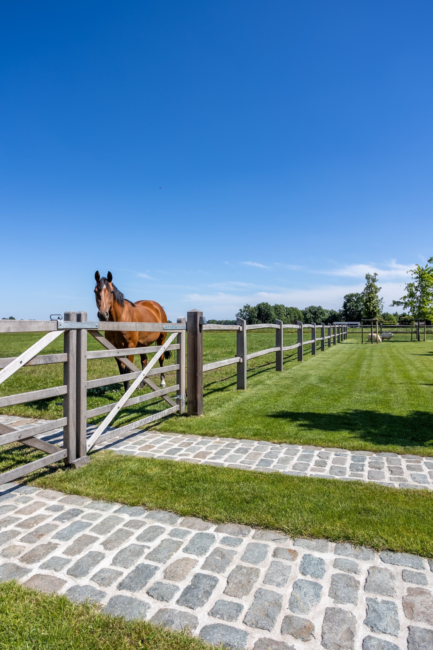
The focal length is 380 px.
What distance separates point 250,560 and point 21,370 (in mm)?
10051

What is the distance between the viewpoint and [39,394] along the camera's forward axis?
3541mm

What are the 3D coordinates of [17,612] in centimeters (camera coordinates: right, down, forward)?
(-102, 146, 192)

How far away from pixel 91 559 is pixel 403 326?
30.1 m

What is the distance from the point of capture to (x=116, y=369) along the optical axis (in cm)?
1074

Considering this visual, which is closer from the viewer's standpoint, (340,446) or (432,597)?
(432,597)

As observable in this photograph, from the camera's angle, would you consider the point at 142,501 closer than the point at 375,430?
Yes

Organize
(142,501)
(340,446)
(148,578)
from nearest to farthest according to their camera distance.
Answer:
(148,578) < (142,501) < (340,446)

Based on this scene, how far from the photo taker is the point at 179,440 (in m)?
4.99

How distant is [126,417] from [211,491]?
9.59 feet

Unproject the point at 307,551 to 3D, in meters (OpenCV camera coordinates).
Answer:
(0.60, 1.48, 2.46)

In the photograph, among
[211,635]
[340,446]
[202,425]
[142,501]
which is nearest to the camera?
[211,635]

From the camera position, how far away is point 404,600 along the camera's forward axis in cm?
203

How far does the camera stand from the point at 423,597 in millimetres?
2045

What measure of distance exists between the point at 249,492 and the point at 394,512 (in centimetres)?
114

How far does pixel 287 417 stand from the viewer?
19.3 feet

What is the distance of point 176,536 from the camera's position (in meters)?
2.67

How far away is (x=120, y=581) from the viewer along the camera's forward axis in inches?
86.4

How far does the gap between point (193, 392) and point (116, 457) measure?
77.3 inches

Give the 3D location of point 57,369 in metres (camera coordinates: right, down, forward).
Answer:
(-4.65, 1.30, 11.05)

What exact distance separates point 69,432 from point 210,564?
2.18 m

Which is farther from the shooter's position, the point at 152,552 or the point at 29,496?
the point at 29,496

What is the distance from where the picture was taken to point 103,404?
6.71 m
